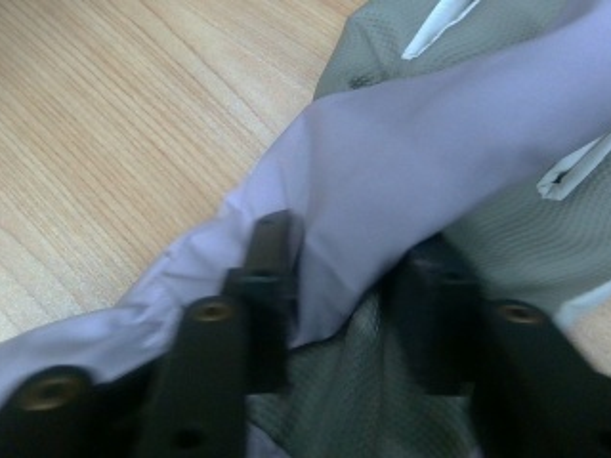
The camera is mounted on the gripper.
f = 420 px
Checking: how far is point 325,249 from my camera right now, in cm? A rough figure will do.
9 cm.
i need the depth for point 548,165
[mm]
It's roughly 86 mm from the lens.
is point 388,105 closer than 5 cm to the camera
no
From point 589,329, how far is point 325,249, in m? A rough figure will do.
0.08 m or so.
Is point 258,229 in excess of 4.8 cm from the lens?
yes
